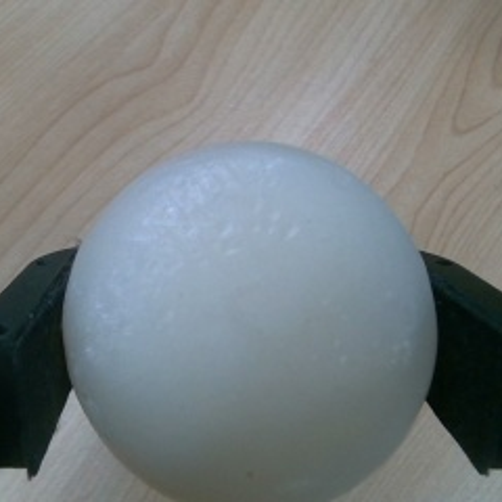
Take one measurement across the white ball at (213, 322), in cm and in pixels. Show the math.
Actual size ≈ 6.3 cm
Edge pixels: (63, 322), (434, 322)
Apparent size = 434 - 63 = 371 px
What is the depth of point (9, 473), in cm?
15.4
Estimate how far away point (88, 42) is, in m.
0.20
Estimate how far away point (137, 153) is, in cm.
18.2
